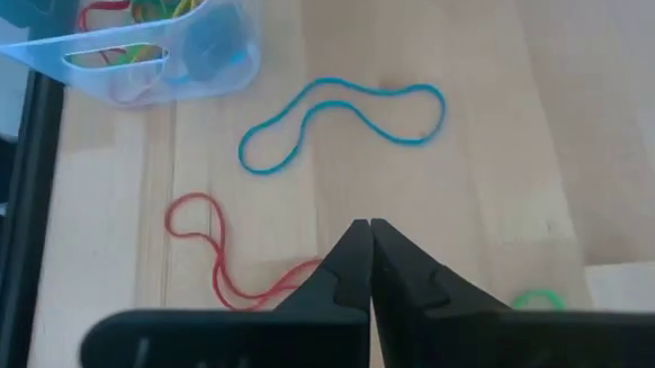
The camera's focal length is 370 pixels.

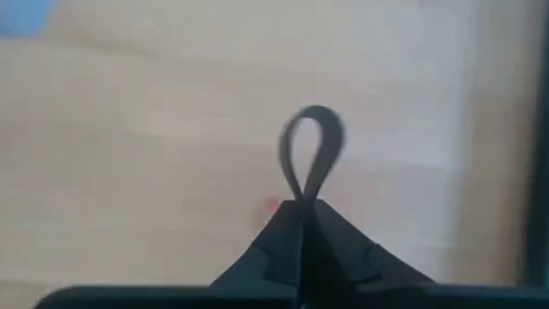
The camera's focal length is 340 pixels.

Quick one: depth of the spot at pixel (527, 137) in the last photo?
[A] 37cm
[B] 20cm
[B]
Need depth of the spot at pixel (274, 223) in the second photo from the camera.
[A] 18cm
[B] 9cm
[B]
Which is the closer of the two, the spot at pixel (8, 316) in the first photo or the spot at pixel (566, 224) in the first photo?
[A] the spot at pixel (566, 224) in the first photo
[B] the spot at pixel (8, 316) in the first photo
[A]
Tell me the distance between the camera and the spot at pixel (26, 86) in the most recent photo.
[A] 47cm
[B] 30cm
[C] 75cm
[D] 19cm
[D]
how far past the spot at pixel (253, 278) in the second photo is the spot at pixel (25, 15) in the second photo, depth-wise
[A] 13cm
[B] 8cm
[A]
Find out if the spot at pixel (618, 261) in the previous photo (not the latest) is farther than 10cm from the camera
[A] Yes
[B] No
[A]
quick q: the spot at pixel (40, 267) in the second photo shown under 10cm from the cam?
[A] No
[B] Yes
[A]
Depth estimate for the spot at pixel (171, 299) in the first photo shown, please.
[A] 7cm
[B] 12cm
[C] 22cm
[C]
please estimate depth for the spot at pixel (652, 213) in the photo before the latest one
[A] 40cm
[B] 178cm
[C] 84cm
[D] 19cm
[D]
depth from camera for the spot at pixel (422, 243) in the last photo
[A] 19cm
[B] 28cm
[A]
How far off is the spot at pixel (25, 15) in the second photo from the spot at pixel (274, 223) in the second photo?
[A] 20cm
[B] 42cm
[A]
